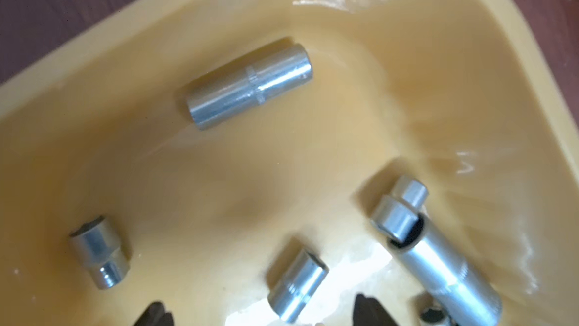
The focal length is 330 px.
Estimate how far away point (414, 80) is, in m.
0.12
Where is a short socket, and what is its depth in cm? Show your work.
Position in the image: (93, 239)
Edges: (84, 223), (118, 283)
Size in the image = √((118 - 84)² + (283 - 223)²) = 69 px
True size ≈ 2.5 cm
Depth = focal length × true size / size in the image = 330 × 2.5 / 69 = 12.0 cm
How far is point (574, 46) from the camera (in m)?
0.15
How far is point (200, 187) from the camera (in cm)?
13.8
